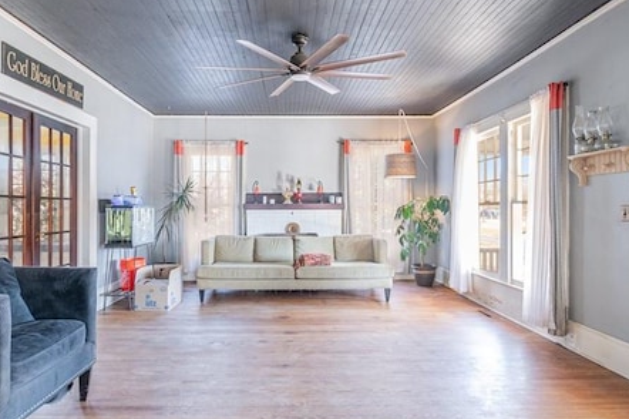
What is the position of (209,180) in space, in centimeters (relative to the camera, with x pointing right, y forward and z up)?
(-181, 694, 50)

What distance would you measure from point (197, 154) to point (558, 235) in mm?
5366

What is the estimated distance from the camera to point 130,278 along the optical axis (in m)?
5.00

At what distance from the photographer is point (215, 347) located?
11.7ft

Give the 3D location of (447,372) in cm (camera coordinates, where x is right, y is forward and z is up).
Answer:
(99, 310, -122)

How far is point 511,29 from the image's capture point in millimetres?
3708

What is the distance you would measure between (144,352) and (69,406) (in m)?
0.95

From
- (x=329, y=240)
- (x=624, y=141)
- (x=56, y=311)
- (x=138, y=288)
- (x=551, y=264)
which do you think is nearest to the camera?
(x=56, y=311)

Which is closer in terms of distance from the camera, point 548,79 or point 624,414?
point 624,414

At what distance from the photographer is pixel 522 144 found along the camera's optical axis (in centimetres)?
464

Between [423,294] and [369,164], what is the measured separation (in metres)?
2.39

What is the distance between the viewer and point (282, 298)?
5.58 meters

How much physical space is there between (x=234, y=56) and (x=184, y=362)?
2.95 metres

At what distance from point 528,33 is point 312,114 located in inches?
146

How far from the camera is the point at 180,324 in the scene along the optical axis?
424 centimetres

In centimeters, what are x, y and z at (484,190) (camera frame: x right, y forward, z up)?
(224, 555, 25)

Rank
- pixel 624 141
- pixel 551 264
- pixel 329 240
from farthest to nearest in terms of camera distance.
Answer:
pixel 329 240 > pixel 551 264 > pixel 624 141

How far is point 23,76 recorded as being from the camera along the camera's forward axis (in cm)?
344

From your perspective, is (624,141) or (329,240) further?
(329,240)

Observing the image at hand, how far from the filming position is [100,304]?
4912mm

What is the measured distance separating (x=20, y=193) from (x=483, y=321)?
15.9ft

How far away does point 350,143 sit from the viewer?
705 centimetres

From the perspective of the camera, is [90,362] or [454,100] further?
[454,100]
